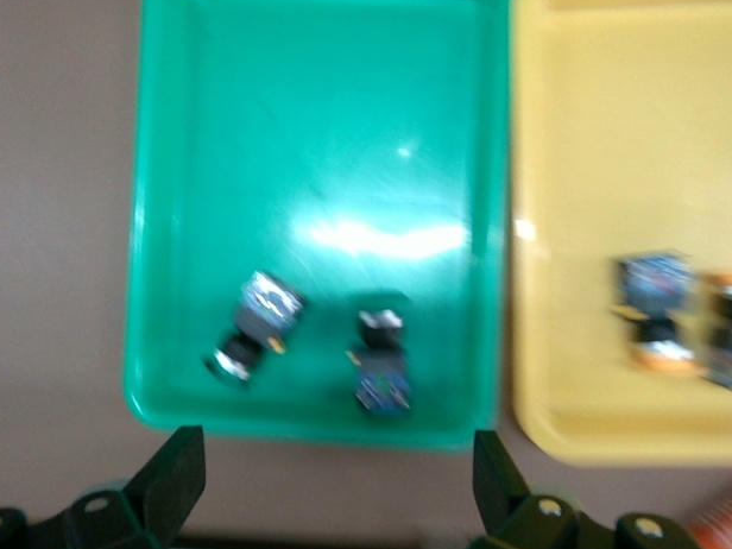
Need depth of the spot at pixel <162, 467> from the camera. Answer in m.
about 0.123 m
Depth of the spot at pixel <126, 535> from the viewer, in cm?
about 9.5 cm
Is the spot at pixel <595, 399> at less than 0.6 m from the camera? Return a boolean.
true
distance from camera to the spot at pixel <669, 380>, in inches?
about 12.7 in
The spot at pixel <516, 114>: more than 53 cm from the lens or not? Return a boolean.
false
